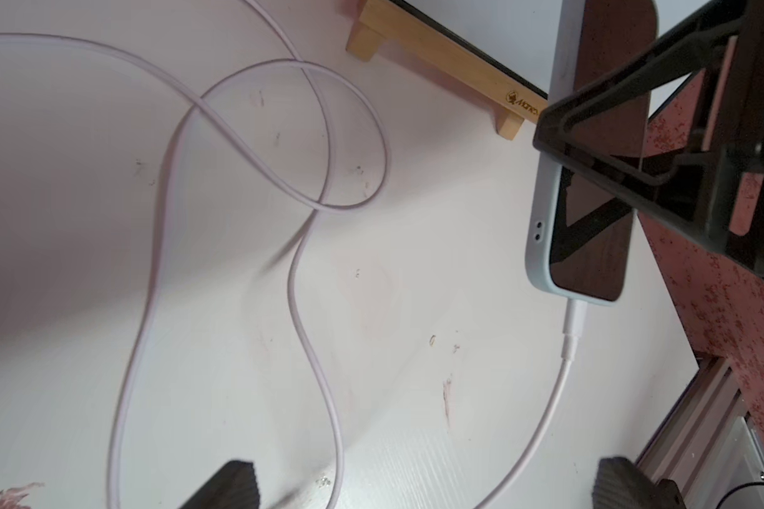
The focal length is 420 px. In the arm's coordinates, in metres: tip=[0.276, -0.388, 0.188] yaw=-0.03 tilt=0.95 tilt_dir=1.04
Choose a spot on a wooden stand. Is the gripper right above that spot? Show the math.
Wooden stand: at (435, 57)
Going straight down, the gripper lands at: (250, 425)
Gap right in the image ≈ 0.090 m
Gap up in the image ≈ 0.239 m
Image right, in the arm's axes = (cos(yaw), sin(yaw)) = (cos(-0.03), sin(-0.03)) = (1.000, -0.030)
Image up, in the arm's axes = (-sin(yaw), cos(yaw)) = (0.030, 1.000)
Move = gap right · image right + gap up · image up = 0.090 · (1.000, -0.030) + 0.239 · (0.030, 1.000) = (0.097, 0.236) m
New position = tip + move = (0.276, -0.388) + (0.097, 0.236) = (0.373, -0.152) m
Distance to move = √(0.097² + 0.236²) = 0.255 m
Lined up (within 0.02 m)? 0.255 ≥ 0.02, so no
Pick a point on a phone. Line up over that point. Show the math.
Phone: at (601, 57)
Going straight down, the gripper lands at: (250, 425)
Gap right in the image ≈ 0.091 m
Gap up in the image ≈ 0.149 m
Image right, in the arm's axes = (cos(yaw), sin(yaw)) = (cos(-0.03), sin(-0.03)) = (1.000, -0.030)
Image up, in the arm's axes = (-sin(yaw), cos(yaw)) = (0.030, 1.000)
Move = gap right · image right + gap up · image up = 0.091 · (1.000, -0.030) + 0.149 · (0.030, 1.000) = (0.095, 0.146) m
New position = tip + move = (0.276, -0.388) + (0.095, 0.146) = (0.371, -0.242) m
Distance to move = √(0.095² + 0.146²) = 0.174 m
Already lined up (within 0.02 m)? 0.174 ≥ 0.02, so no
